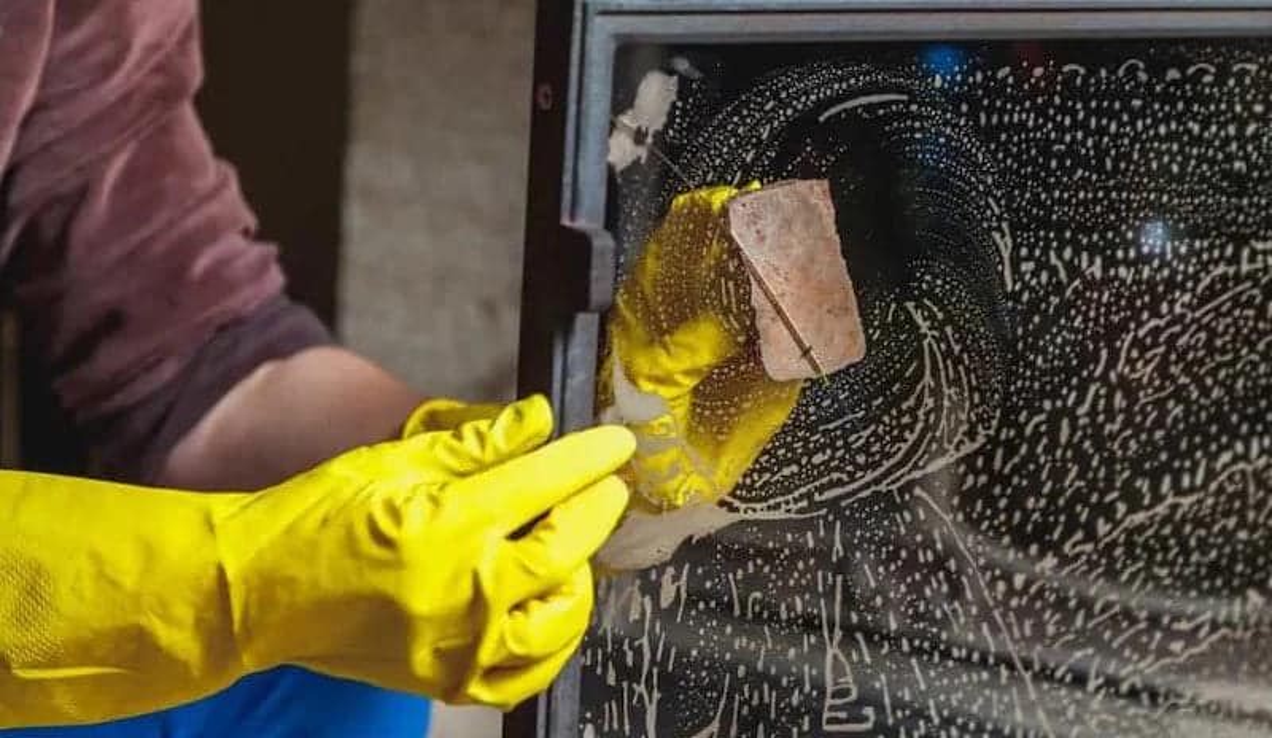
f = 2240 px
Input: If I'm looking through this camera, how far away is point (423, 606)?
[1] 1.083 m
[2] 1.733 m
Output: [1] 1.083 m
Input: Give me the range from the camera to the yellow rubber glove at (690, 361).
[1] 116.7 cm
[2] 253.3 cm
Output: [1] 116.7 cm
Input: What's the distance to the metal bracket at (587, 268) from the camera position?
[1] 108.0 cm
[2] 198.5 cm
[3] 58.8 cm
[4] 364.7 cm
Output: [1] 108.0 cm
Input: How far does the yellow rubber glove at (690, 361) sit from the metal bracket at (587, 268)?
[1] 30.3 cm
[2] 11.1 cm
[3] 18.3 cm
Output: [2] 11.1 cm
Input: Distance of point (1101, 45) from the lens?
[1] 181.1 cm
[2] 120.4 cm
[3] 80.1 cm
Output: [2] 120.4 cm
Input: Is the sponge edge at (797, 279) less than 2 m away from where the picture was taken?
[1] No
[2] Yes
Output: [2] Yes
